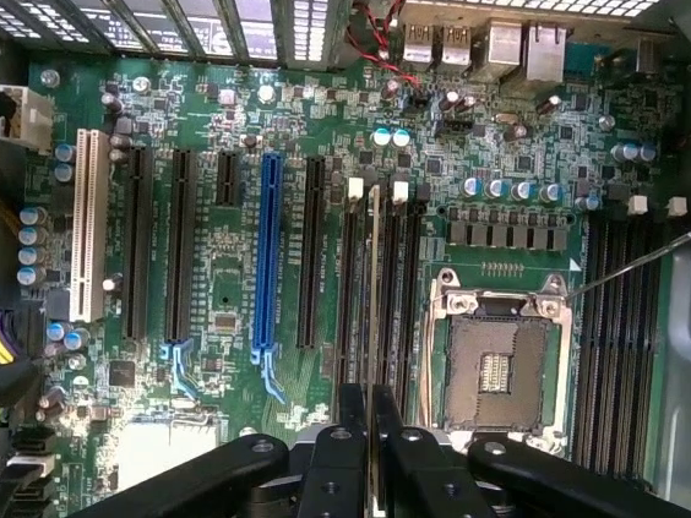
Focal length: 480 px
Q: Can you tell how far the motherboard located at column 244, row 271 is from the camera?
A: about 230 millimetres
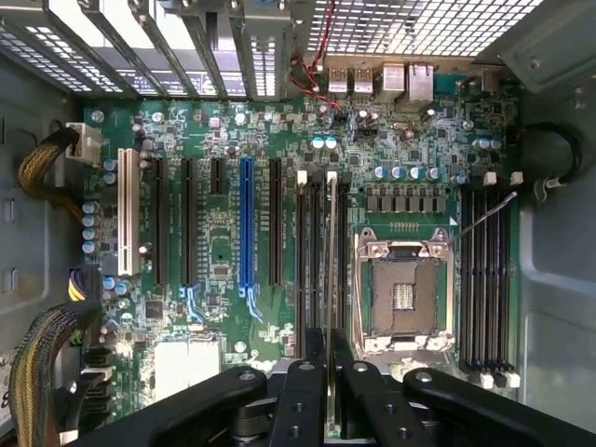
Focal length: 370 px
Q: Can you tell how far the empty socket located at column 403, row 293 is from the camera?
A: about 272 millimetres
